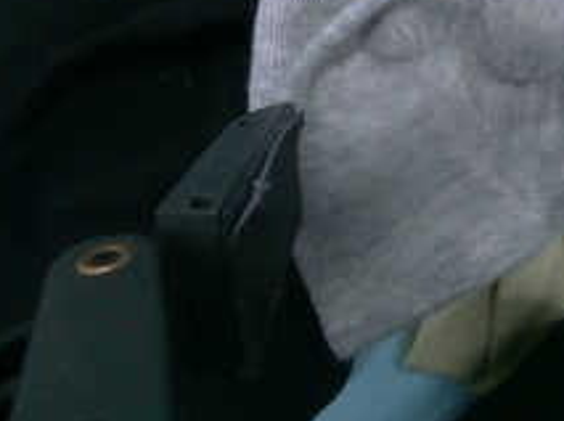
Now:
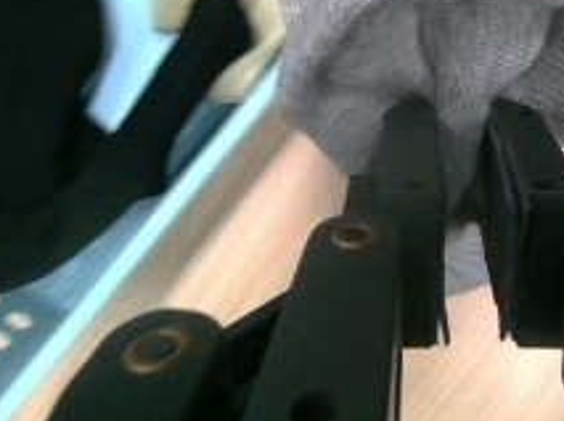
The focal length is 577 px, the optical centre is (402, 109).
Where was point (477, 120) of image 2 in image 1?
moved
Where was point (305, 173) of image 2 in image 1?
out of view
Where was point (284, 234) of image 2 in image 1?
out of view
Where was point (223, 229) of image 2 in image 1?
out of view
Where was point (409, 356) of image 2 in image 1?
out of view
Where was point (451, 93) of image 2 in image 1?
moved
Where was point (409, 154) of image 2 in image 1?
on the gripper
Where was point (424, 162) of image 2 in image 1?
on the gripper
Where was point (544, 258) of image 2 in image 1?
on the gripper
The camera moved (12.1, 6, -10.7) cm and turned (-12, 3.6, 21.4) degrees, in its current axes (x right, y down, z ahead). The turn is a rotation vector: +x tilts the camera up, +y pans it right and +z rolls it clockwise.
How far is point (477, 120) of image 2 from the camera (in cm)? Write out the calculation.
Same point in image 1: it moved, so can't triangulate
Depth ≈ 11.1 cm
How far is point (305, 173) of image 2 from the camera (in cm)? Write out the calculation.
Same point in image 1: out of view, so can't triangulate
Depth ≈ 26.6 cm
